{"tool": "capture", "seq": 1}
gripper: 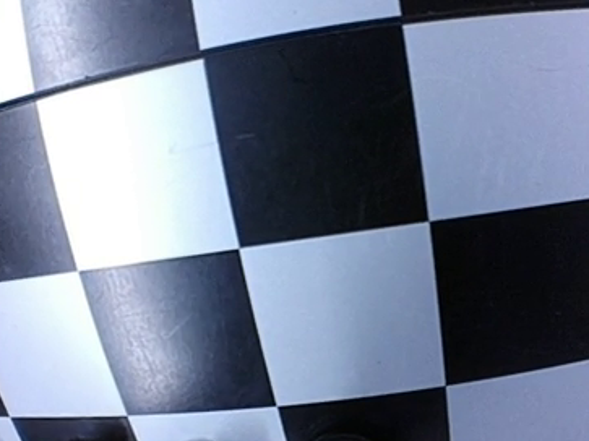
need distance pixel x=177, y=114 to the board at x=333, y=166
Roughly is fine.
1 in.

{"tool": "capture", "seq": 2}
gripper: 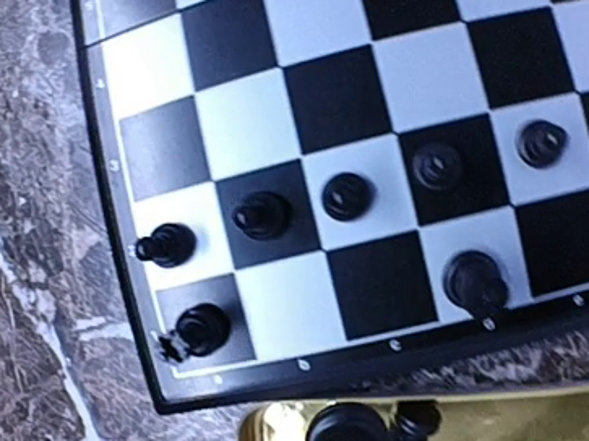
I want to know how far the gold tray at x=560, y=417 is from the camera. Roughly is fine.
7 in.

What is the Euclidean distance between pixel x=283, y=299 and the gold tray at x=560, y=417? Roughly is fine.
4 in.

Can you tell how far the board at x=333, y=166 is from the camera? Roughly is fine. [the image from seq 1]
3 in.

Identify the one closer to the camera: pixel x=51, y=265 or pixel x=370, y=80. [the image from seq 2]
Pixel x=370, y=80.

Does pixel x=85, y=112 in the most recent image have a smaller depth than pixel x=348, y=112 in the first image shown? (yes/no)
No.

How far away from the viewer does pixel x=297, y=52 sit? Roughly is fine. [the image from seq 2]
7 in.

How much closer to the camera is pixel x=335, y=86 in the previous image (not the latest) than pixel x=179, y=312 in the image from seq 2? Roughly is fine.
4 in.

